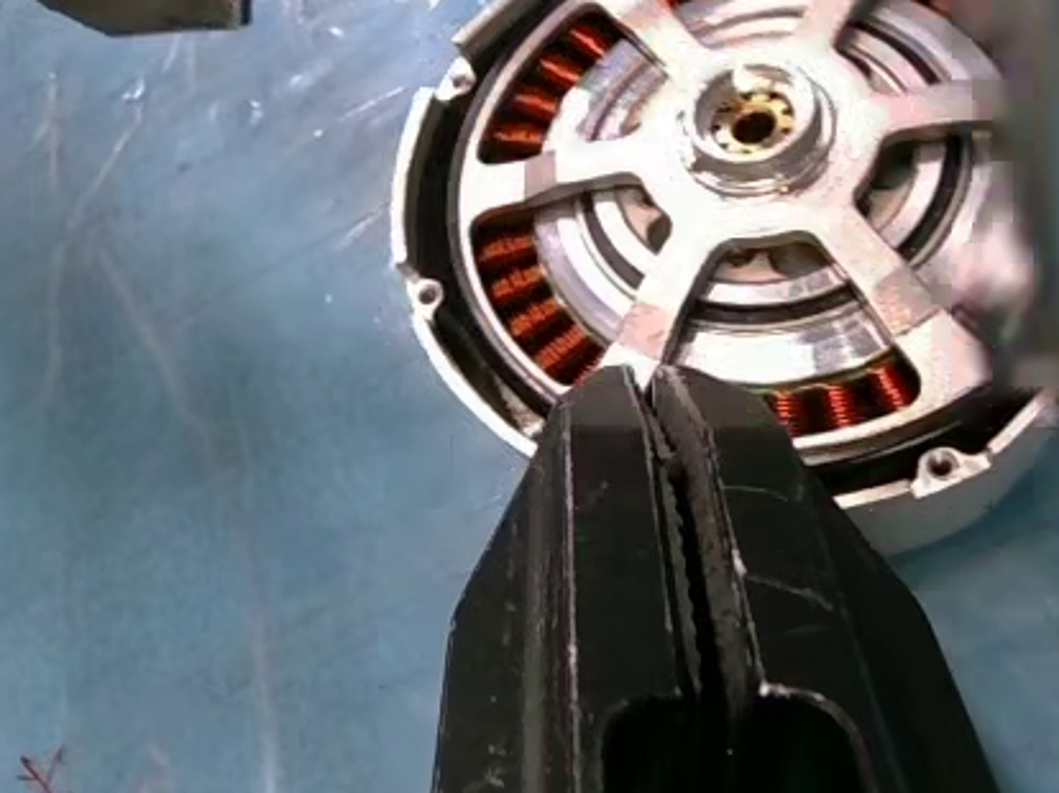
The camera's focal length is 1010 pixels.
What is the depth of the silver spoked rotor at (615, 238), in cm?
12.2
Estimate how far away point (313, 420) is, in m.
0.169
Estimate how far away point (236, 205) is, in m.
0.213
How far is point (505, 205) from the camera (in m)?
0.133
